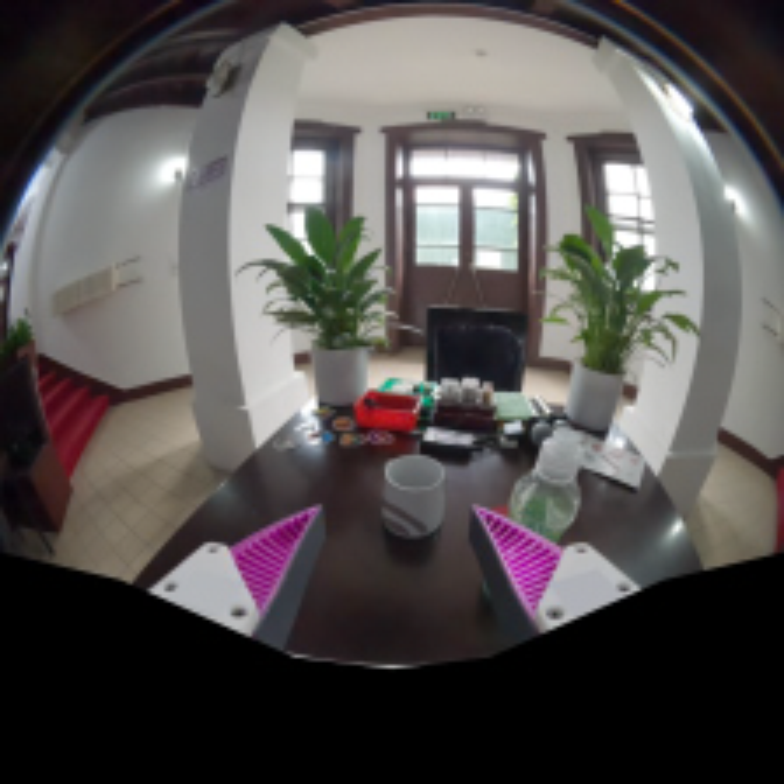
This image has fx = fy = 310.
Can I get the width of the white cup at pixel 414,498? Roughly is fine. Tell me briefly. 8 cm or so.
